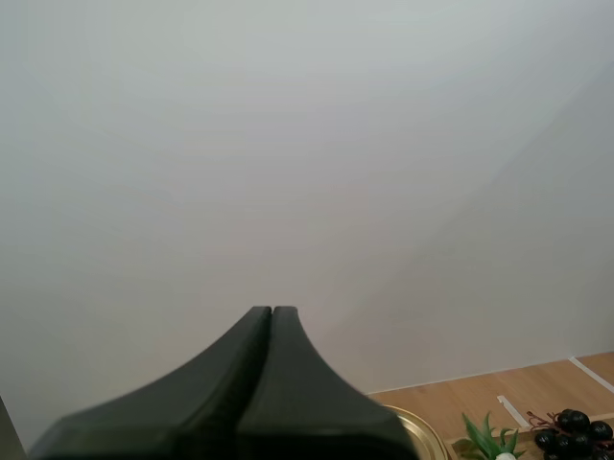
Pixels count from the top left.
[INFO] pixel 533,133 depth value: 0.557 metres
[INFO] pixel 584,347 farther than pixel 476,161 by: 0.091 metres
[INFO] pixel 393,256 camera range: 0.586 metres
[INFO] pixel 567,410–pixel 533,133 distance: 0.383 metres
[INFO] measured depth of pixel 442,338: 0.626 metres
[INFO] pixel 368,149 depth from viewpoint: 0.542 metres
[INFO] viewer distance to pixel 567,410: 0.459 metres
